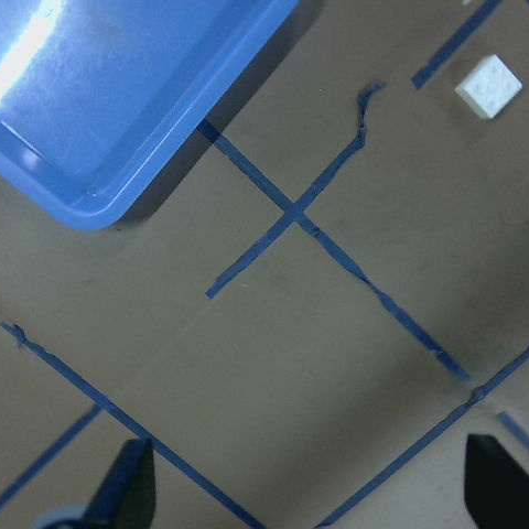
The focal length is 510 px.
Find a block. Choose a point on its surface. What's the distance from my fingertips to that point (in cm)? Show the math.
Where the fingertips would meet: pixel (307, 452), depth: about 16.0 cm
Block: pixel (490, 85), depth: about 37.6 cm
Forward = object depth - fingertip depth = 37.6 - 16.0 = 21.6 cm
Right of the fingertips: about 15.0 cm
Down from the fingertips: about -19.0 cm
Straight-line distance = sqrt(forward^2 + right^2 + down^2) = sqrt(21.6^2 + 15.0^2 + (-19.0)^2) = 32.4 cm
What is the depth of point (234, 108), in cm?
39.7
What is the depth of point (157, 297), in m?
0.432
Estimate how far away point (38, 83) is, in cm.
38.8
